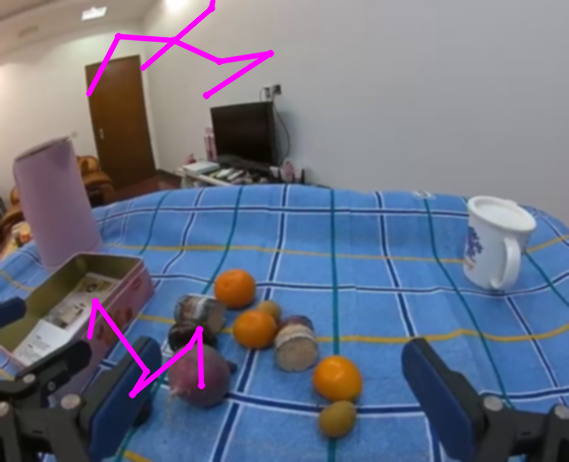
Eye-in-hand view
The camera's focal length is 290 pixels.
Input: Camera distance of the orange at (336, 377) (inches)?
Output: 7.6
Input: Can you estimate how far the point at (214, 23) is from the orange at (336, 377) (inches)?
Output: 110.6
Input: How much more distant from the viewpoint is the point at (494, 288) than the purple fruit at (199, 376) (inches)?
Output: 3.9
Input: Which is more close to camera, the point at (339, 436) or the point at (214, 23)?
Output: point at (339, 436)
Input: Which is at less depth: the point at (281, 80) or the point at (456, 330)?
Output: point at (456, 330)
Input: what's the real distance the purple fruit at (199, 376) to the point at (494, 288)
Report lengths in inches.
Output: 13.3
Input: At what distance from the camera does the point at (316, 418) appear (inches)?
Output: 7.3
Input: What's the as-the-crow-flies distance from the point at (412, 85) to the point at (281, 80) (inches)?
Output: 36.6
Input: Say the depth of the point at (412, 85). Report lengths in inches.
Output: 45.3
